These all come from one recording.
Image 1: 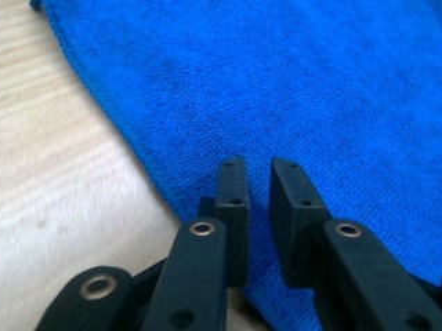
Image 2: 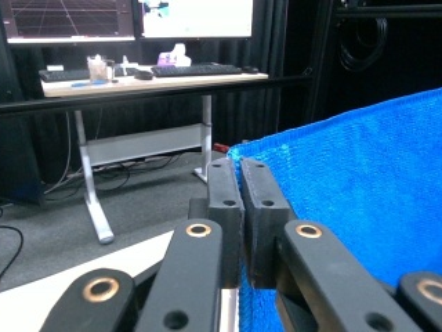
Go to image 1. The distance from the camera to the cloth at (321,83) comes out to 17.2 centimeters.
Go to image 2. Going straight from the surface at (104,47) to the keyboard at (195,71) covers 62.9 centimeters.
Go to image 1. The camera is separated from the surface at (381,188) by 14.3 centimeters.
